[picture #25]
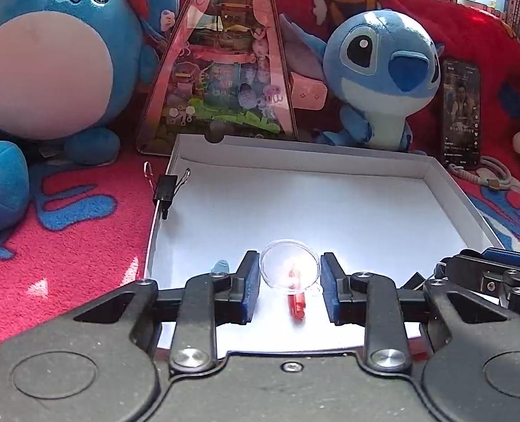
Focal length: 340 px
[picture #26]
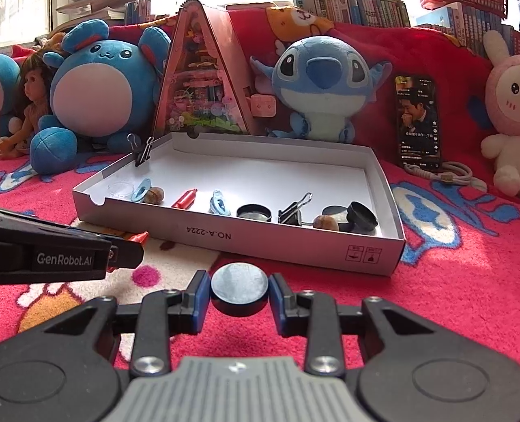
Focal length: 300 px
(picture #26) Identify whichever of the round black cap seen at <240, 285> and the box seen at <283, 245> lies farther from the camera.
the box
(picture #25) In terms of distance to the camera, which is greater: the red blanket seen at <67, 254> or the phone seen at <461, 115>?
the phone
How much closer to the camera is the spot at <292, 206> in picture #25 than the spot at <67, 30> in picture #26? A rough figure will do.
15cm
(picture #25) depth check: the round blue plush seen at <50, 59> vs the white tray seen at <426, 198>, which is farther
the white tray
